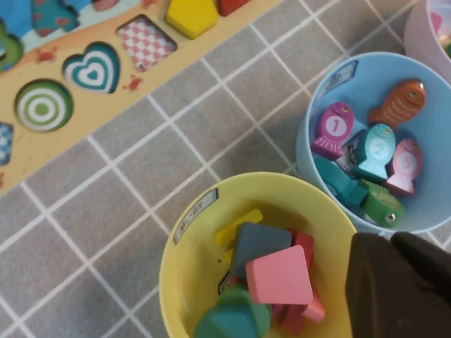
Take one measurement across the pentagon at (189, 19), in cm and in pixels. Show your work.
Actual size ≈ 3.9 cm
Opposite edges: (164, 19), (217, 19)
Size in the image = 217 - 164 = 53 px
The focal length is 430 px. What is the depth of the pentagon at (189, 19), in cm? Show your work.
Distance from the camera = focal length × actual size / size in the image = 430 × 3.9 / 53 = 31.6 cm
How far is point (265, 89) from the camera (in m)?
0.321
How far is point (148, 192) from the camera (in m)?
0.286
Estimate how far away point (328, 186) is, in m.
0.296
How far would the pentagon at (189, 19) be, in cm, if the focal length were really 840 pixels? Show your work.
Distance from the camera = focal length × actual size / size in the image = 840 × 3.9 / 53 = 61.8 cm
